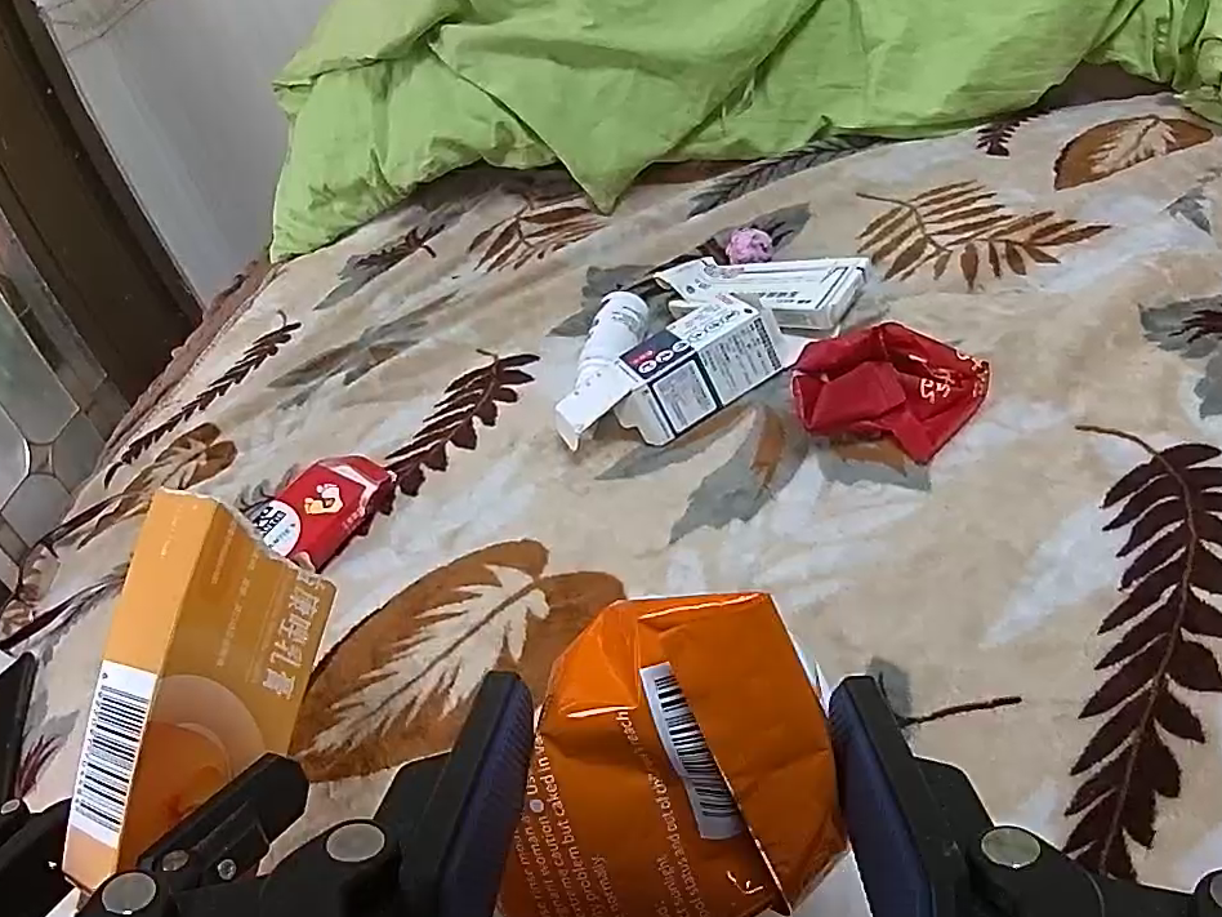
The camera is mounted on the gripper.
If the image were flipped left-to-right, on which side of the crumpled red wrapper would the small white bottle seen at <614, 335> be, right or left?
1) right
2) left
1)
If crop_x is updated from the crumpled red wrapper's center x to the small white bottle seen at <614, 335>'s center x, does the crop move toward the left or right?
1) right
2) left
2)
